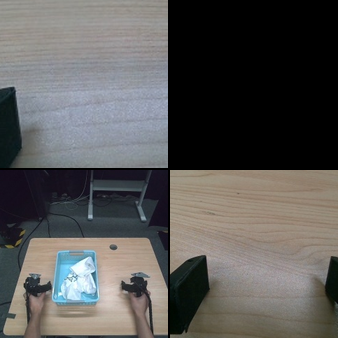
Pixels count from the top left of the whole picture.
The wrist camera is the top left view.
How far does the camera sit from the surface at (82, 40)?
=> ~12.3 centimetres
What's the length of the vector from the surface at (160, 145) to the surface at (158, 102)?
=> ~1.8 centimetres
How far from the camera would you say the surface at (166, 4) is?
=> ~13.0 centimetres
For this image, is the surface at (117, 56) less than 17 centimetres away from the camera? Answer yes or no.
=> yes
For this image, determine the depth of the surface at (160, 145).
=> ~9.8 centimetres
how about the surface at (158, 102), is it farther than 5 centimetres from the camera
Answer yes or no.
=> yes
